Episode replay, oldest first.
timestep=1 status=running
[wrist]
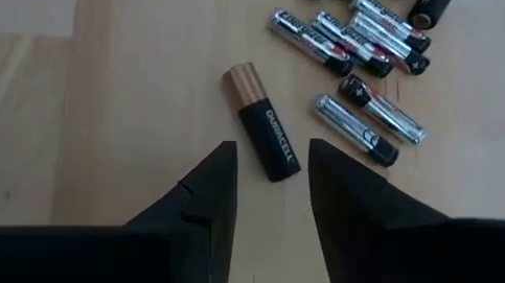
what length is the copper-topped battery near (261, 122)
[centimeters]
5.0 centimetres

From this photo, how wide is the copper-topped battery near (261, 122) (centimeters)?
1.4 centimetres

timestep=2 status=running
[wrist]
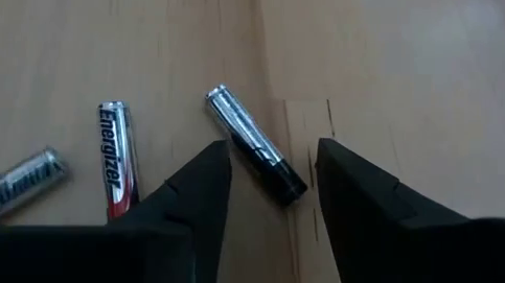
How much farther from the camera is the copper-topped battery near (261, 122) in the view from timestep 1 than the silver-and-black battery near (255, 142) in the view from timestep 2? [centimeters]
3.3 centimetres

